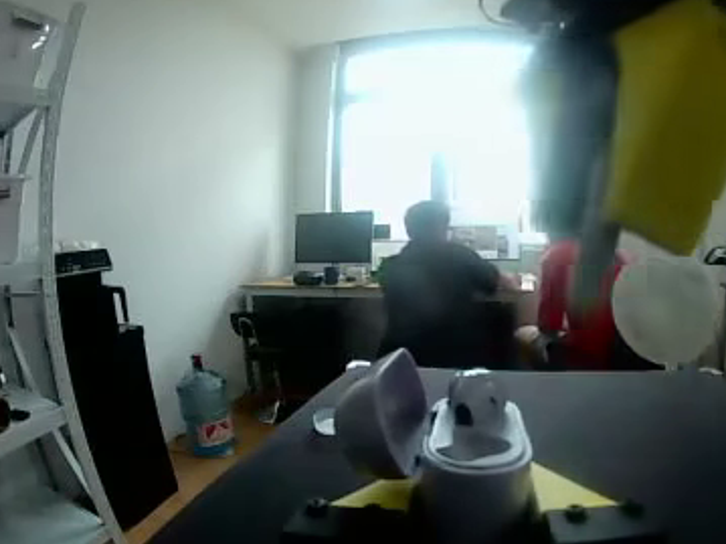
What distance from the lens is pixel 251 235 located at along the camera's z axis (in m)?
2.754

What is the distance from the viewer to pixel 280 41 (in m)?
2.808

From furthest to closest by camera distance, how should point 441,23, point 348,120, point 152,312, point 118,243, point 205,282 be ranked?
point 348,120
point 441,23
point 205,282
point 152,312
point 118,243

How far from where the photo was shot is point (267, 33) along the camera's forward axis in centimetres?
266.6

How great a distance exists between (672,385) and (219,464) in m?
1.887

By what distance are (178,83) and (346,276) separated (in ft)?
5.042

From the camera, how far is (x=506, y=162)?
2676mm

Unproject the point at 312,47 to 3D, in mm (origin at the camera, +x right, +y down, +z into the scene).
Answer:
(-493, -1760, 3046)

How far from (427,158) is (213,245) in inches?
60.42

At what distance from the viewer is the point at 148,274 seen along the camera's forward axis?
1.968 metres

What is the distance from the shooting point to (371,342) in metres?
2.706

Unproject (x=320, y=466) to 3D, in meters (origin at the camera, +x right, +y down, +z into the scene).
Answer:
(-0.054, 0.206, 0.427)

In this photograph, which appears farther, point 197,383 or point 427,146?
point 427,146

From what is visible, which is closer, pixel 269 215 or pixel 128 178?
pixel 128 178

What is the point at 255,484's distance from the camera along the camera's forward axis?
39.5 centimetres

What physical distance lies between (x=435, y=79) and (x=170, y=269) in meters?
2.122

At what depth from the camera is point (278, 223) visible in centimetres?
301.2

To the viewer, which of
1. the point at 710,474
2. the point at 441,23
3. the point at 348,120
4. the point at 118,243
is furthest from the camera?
the point at 348,120

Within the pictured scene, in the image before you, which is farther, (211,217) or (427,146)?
(427,146)

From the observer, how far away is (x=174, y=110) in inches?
80.42

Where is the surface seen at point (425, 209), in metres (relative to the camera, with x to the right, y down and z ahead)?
(0.243, -0.250, 1.668)

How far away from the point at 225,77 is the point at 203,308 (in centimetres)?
137.8

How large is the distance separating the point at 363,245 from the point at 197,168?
3.811 feet
